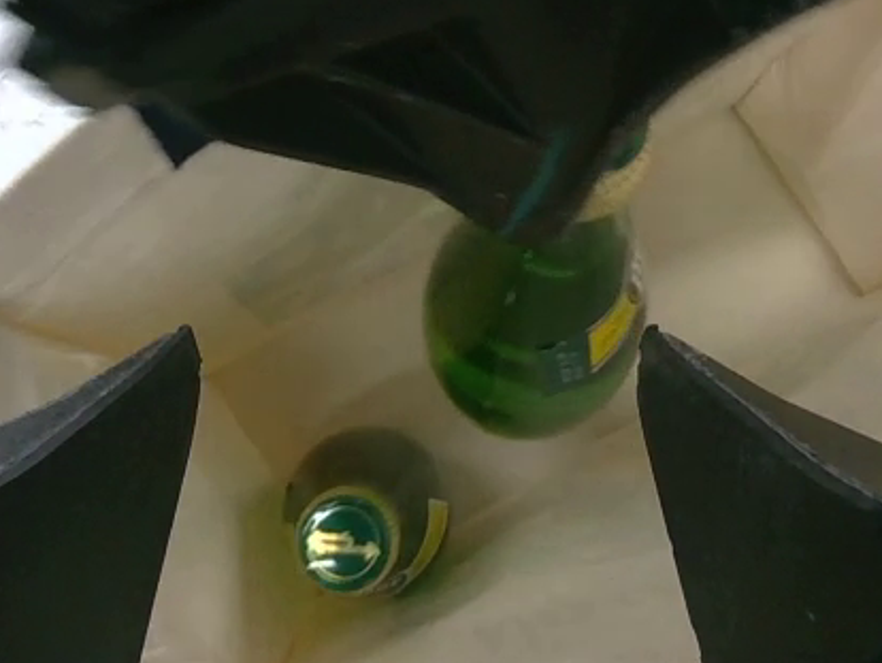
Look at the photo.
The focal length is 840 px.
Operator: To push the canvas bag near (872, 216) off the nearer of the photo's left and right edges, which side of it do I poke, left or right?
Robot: Left
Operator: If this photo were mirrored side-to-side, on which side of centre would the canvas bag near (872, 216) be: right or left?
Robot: Left
